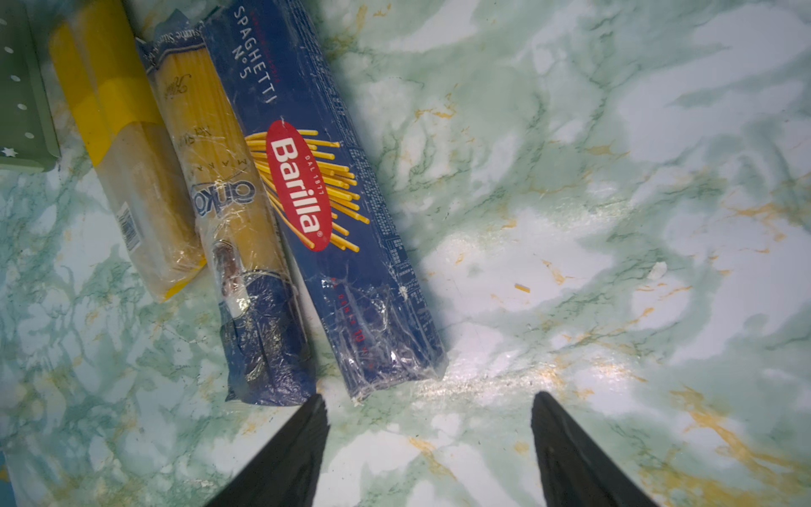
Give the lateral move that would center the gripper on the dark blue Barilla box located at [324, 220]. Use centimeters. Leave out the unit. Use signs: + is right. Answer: -6.1
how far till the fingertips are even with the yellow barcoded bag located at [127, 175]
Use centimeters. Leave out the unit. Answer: 17.5
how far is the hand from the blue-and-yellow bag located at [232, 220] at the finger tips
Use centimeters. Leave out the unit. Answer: 19.8
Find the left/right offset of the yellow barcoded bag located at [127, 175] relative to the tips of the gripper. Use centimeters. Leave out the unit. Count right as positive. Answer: -24.8
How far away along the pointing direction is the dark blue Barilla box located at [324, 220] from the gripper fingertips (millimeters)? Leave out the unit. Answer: 100
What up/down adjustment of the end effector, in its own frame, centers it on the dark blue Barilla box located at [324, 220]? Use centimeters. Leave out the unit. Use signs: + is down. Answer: -2.3
